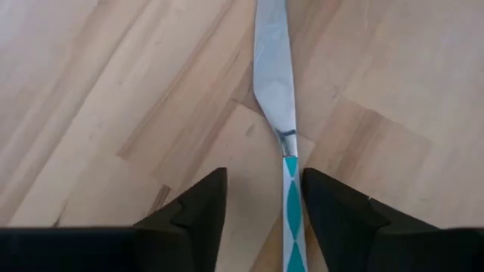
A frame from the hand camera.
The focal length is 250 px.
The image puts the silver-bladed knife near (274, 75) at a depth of 115 mm.
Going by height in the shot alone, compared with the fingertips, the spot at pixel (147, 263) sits lower.
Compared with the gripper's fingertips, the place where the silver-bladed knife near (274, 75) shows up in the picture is higher.
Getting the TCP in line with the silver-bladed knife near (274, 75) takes 4 mm right and 44 mm up.
